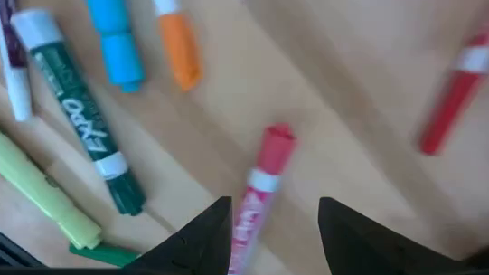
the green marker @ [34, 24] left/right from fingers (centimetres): left by 11.3
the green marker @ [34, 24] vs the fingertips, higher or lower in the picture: higher
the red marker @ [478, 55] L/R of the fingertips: right
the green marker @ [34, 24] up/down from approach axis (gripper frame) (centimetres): up by 6.6
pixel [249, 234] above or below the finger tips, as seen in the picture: below
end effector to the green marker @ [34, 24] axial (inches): 2.2
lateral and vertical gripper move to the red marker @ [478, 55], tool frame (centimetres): right by 10.2, up by 5.2
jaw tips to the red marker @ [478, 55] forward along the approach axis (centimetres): 5.4
